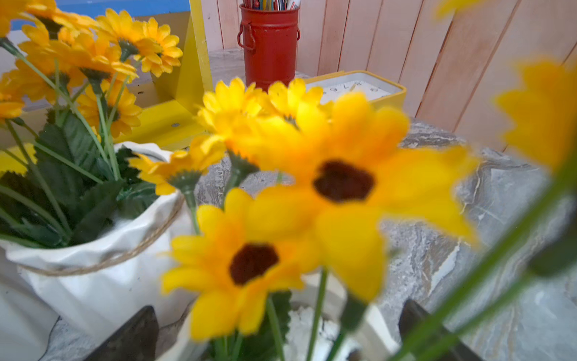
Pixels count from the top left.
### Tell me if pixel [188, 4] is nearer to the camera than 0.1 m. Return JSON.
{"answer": false}

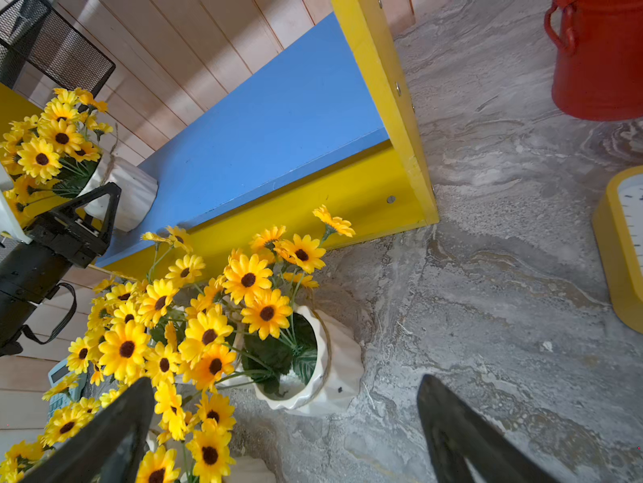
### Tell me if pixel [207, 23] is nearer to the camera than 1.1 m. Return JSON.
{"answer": true}

